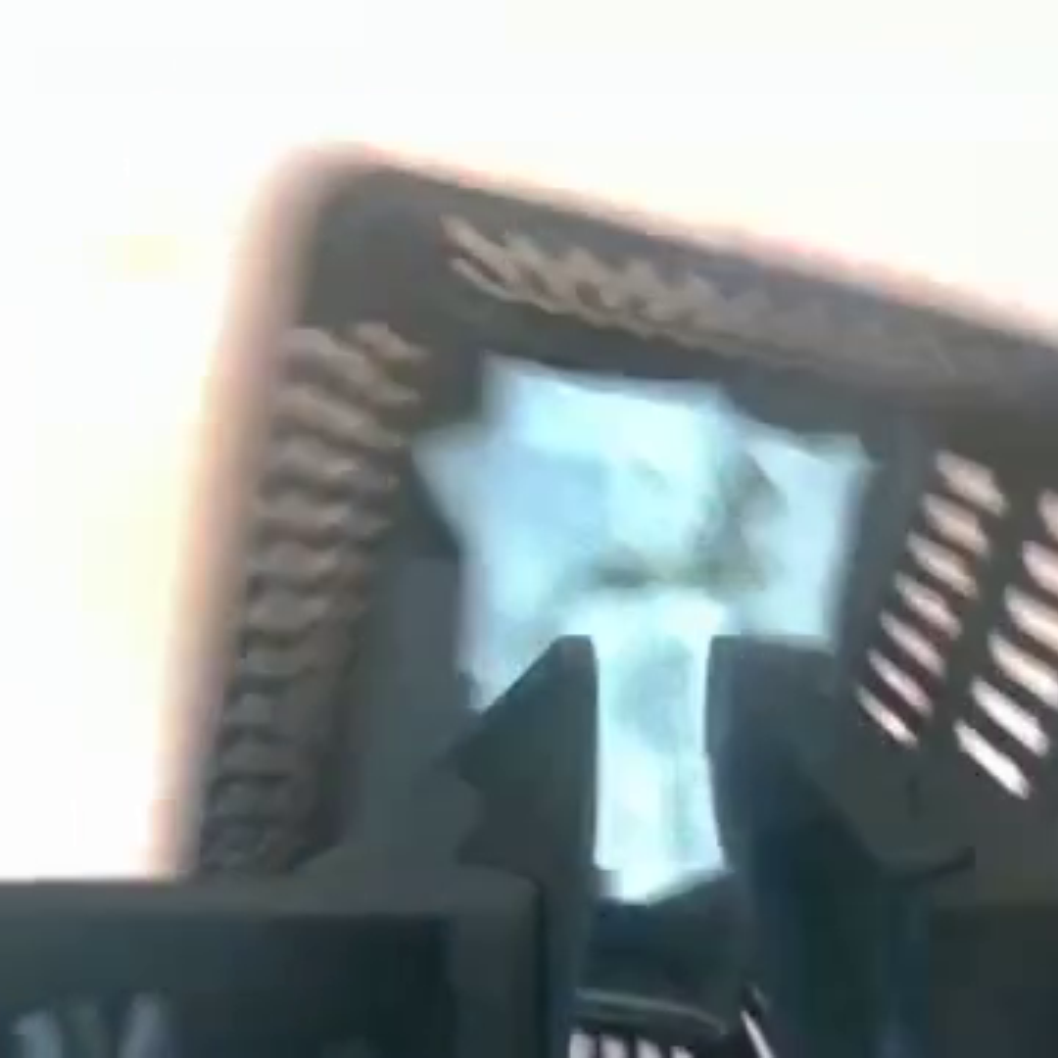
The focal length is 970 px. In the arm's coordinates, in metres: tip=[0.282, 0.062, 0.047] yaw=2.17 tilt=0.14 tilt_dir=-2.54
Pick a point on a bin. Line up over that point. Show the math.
Bin: at (812, 330)
Spot straight below the gripper: (610, 566)
Error right in the picture ≈ 0.023 m
Error up in the picture ≈ 0.040 m
Picture right, in the arm's axes = (cos(yaw), sin(yaw)) = (cos(2.17), sin(2.17)) = (-0.564, 0.826)
Picture up, in the arm's axes = (-sin(yaw), cos(yaw)) = (-0.826, -0.564)
Move = error right × picture right + error up × picture up = 0.023 × (-0.564, 0.826) + 0.040 × (-0.826, -0.564) = (-0.046, -0.004) m
Target = tip + move = (0.282, 0.062) + (-0.046, -0.004) = (0.236, 0.058) m
Length of the move = √((-0.046)² + (-0.004)²) = 0.046 m
Lined up already (within 0.02 m)? 0.046 ≥ 0.02, so no
